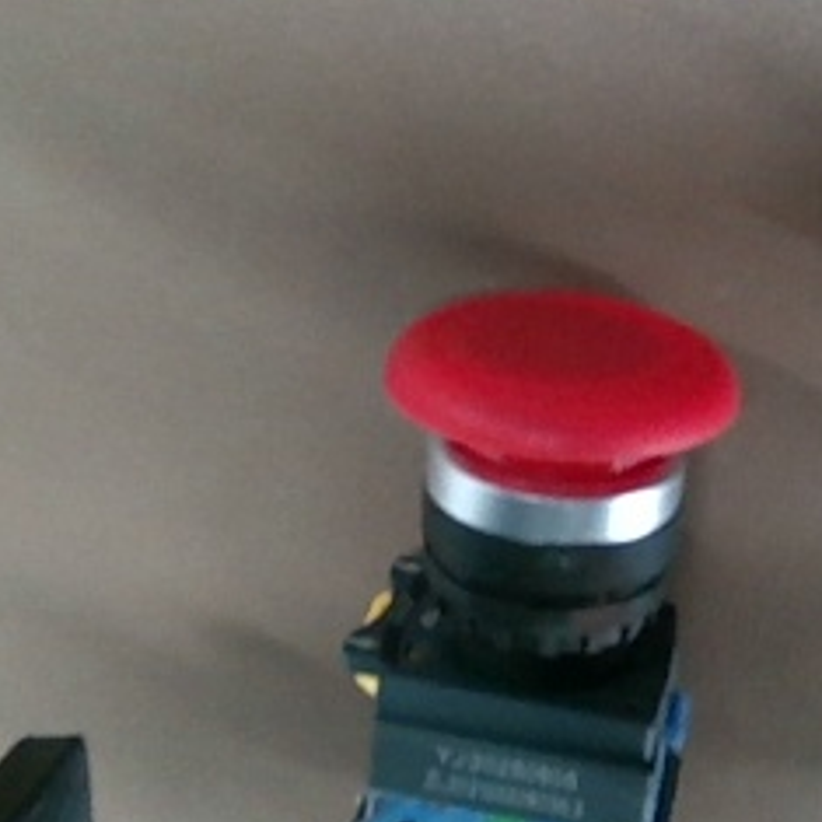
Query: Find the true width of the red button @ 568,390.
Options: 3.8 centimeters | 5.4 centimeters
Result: 3.8 centimeters
